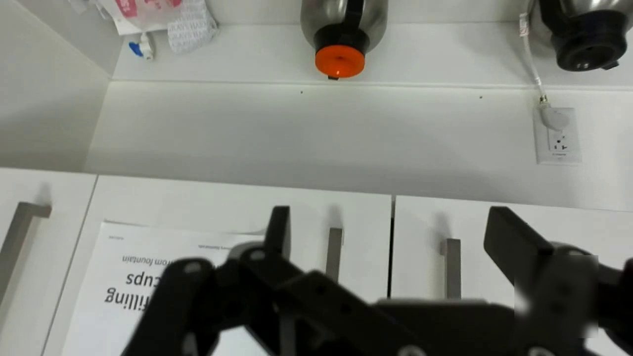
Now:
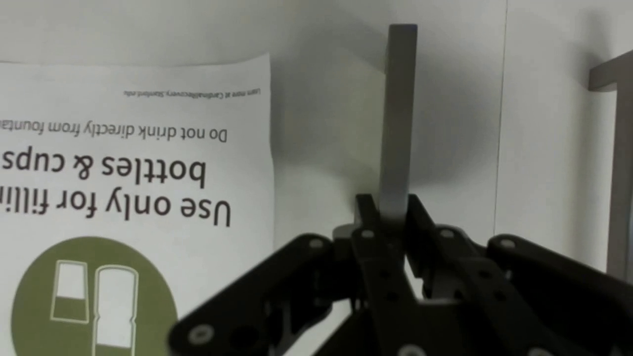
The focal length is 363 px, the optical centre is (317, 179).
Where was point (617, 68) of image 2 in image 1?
[448, 245]
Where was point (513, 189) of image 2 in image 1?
hidden
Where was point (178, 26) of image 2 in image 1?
[228, 211]
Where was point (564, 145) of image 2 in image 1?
[429, 284]
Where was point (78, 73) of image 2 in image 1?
[174, 233]
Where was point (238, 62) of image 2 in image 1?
[257, 231]
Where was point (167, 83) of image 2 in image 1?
[219, 241]
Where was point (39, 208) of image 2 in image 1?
[142, 308]
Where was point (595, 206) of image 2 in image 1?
hidden
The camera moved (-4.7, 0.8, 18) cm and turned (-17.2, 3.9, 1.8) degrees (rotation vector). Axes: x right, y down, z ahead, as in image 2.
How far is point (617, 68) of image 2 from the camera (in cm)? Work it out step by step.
In image 1: (448, 245)
Lens distortion: small
With the camera's turn undone = (448, 245) rotated by (17.2, -3.9, -1.8) degrees = (420, 131)
Disparity in x = 420 − 617 = -197 px
Pixels from centre = 420 − 317 = 103 px
Depth = (focal length × move right − pixels from centre × move ahead) / disparity = (363 × (-4.7) − 103 × 18) / (-197) = (-1706.1 − 1854) / (-197) = -3560.1 / (-197) = 18.1 cm
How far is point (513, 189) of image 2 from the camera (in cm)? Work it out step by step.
In image 1: hidden, so can't triangulate
Depth by eye ≈ 19.7 cm
